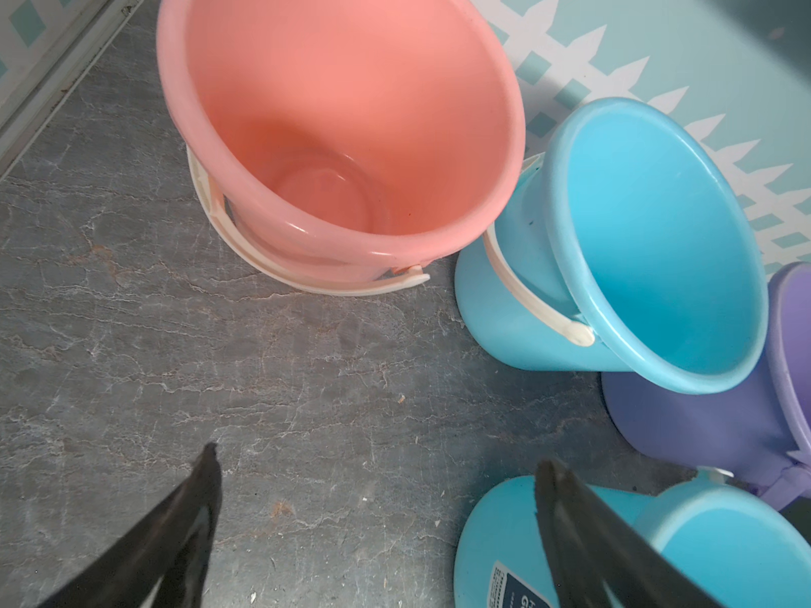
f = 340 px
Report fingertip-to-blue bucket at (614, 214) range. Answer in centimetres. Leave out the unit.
37.1
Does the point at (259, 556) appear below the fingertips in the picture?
yes
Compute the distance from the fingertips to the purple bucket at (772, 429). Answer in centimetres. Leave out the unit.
37.2
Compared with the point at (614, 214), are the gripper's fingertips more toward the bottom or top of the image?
bottom
